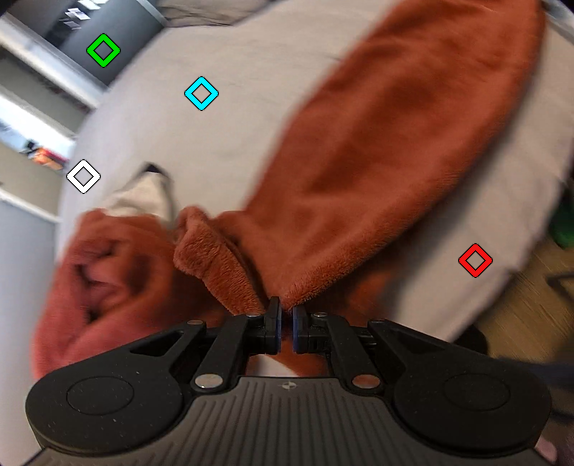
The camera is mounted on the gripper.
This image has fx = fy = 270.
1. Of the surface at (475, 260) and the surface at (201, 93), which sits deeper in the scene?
The surface at (201, 93).
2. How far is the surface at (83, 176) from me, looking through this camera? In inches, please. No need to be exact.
Around 31 in.
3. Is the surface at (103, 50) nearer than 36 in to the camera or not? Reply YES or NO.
NO.
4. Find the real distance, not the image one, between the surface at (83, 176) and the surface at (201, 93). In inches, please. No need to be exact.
Around 25 in.
